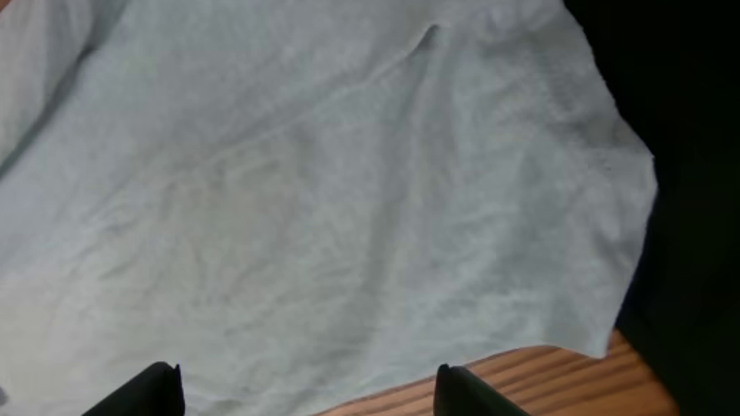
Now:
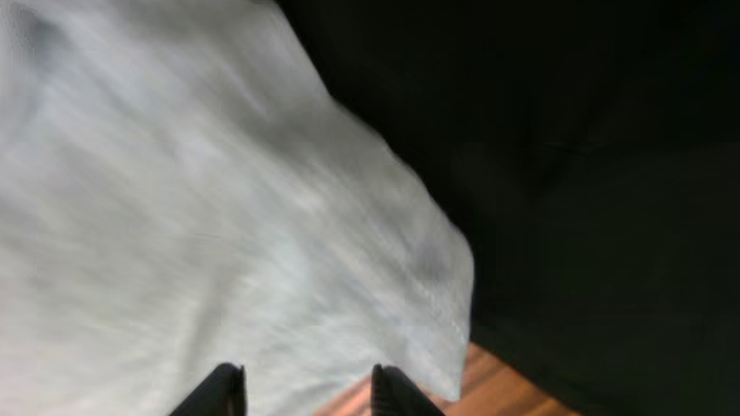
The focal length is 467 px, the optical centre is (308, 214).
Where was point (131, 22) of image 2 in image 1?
[480, 48]
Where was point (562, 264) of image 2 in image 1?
out of view
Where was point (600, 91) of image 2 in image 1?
out of view
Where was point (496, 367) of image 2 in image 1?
[645, 380]
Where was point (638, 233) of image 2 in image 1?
out of view
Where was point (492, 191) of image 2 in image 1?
[705, 239]
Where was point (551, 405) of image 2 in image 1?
out of view
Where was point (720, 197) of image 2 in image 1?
out of view
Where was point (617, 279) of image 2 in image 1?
out of view
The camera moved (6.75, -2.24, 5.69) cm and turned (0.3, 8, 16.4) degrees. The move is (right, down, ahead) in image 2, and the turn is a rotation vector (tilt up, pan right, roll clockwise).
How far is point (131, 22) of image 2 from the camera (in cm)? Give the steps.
Match in image 1: (480, 48)
Lens distortion: small
Without the rotation = (480, 48) rotated by (-0.3, -8, -16.4) degrees = (359, 25)
Parallax in x = 359 - 131 = 228 px
Pixels from centre = 359 - 308 = 51 px
Depth = (focal length × move right - pixels from centre × move ahead) / parallax = (467 × 6.75 - 51 × 5.69) / 228 = (3152.25 - 290.19) / 228 = 2862.06 / 228 = 12.6 cm
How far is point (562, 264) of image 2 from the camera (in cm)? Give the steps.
Match in image 1: out of view, so can't triangulate
Depth ≈ 14.6 cm
